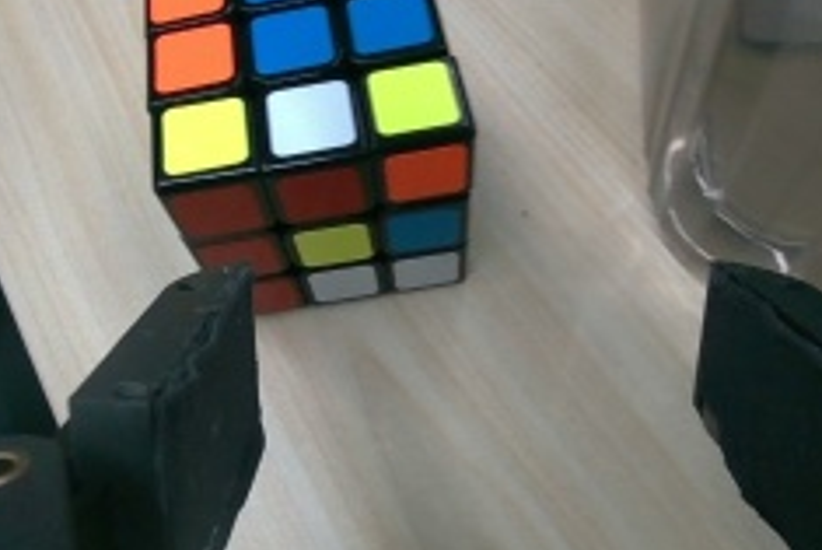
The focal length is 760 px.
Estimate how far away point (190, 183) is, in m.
0.129
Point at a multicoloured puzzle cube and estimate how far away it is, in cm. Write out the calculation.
Location: (313, 124)
Opposite edges: (156, 150), (462, 94)
Size in pixels = sqrt((462 - 156)**2 + (150 - 94)**2) = 311 px
Real size ~ 5.4 cm
Distance = focal length * real size / size in pixels = 760 * 5.4 / 311 = 13.2 cm
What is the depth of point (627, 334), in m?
0.171
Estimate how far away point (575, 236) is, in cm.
18.3
